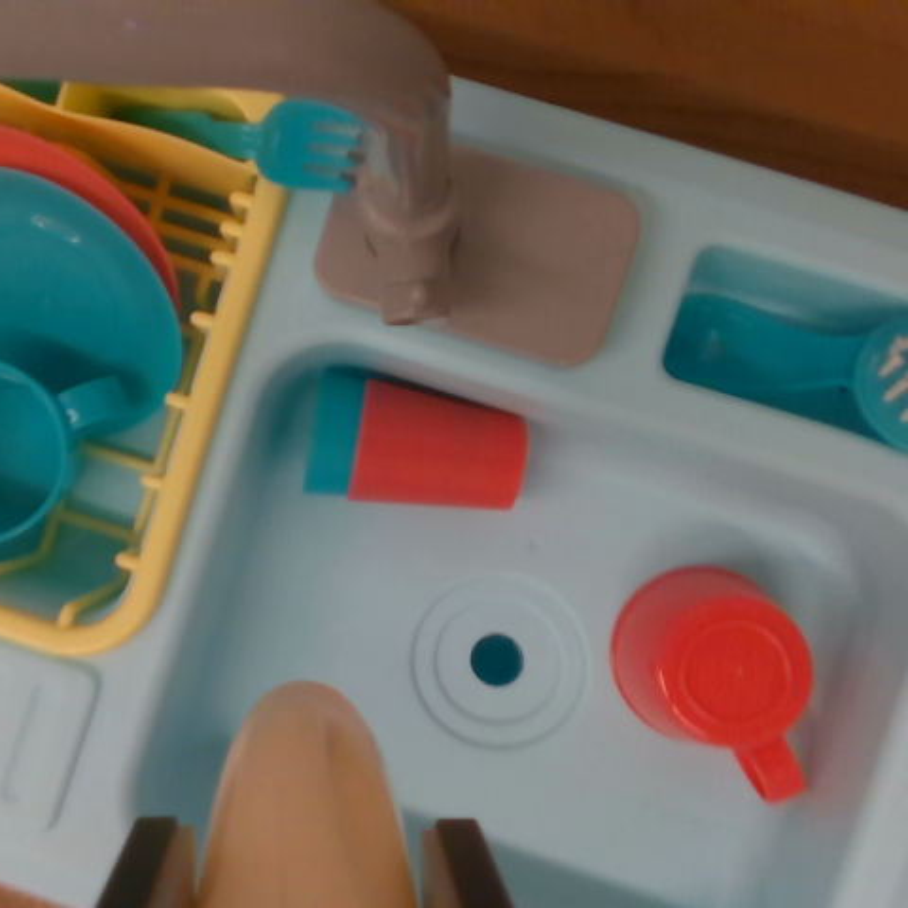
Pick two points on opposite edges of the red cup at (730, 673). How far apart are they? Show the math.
Real size: about 4.8 cm
Edges: (688, 739), (774, 605)
Size in the image = sqrt((774 - 688)^2 + (739 - 605)^2) = 159 px
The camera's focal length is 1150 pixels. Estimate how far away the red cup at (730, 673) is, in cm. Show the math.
Depth = focal length * real size / size in the image = 1150 * 4.8 / 159 = 34.7 cm
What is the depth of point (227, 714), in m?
0.403
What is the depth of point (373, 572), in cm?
40.0
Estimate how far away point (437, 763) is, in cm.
39.8
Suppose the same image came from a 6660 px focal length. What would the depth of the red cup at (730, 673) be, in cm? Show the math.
Depth = focal length * real size / size in the image = 6660 * 4.8 / 159 = 201.1 cm
